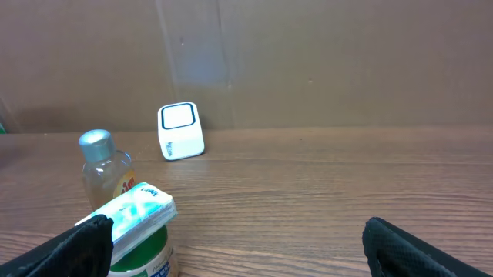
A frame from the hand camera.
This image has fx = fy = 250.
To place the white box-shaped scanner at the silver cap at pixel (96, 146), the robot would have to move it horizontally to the left in the image.
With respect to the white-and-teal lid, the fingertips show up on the right side of the frame.
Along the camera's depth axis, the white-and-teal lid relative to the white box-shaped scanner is closer.
